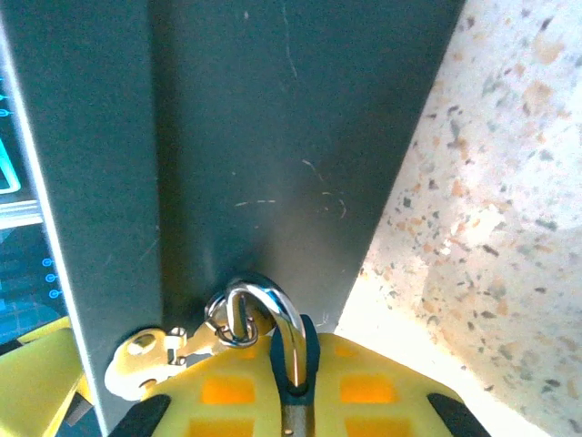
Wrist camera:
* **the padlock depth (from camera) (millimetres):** 83
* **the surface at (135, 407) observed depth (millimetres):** 61
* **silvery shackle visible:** Yes.
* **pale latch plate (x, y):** (141, 360)
